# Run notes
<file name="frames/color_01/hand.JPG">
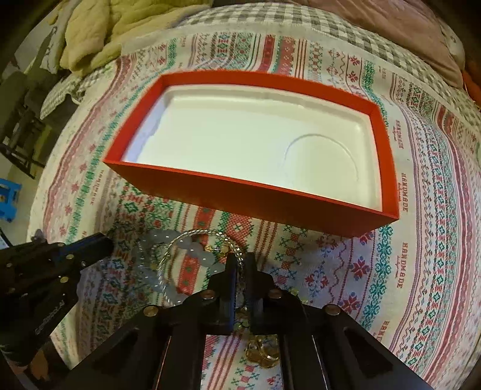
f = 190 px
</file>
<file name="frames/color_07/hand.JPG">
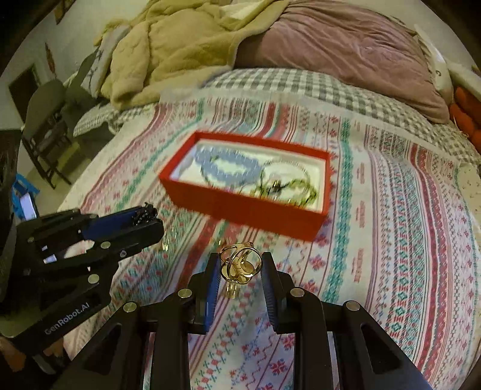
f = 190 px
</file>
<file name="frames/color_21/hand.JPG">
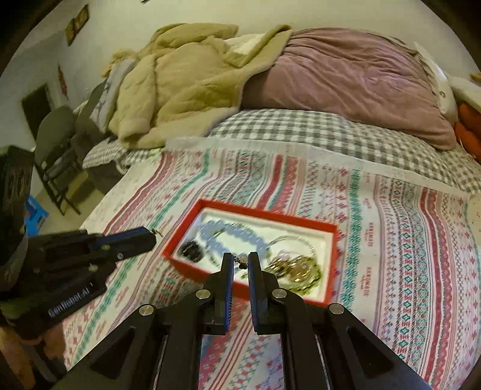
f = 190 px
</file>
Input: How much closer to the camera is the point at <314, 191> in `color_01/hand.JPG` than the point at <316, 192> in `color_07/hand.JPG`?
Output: 80 mm
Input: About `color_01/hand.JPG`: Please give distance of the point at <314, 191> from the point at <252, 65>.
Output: approx. 215 mm
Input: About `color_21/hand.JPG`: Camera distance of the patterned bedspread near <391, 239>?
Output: approx. 206 mm
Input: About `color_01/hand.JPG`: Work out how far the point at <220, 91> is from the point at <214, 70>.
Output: approx. 19 mm
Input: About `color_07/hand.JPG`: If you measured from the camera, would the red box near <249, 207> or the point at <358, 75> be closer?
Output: the red box near <249, 207>
